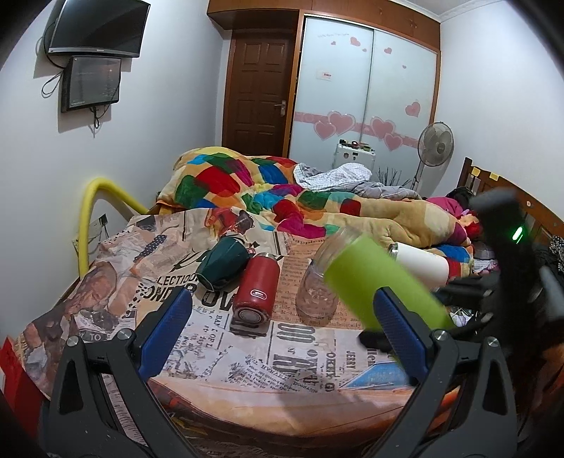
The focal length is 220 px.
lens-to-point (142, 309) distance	35 cm
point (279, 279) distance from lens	40 cm
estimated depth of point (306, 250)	62 cm
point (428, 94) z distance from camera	161 cm
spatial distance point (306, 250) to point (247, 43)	292 cm
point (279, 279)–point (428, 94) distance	252 cm
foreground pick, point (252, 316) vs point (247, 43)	point (252, 316)
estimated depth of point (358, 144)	186 cm
